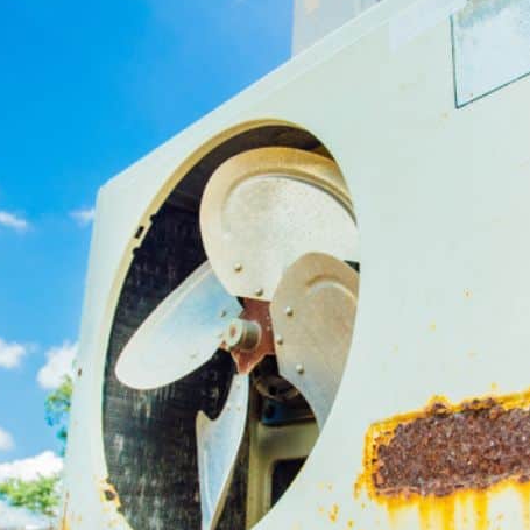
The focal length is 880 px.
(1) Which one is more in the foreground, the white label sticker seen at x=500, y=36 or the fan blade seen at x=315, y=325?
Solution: It's the white label sticker.
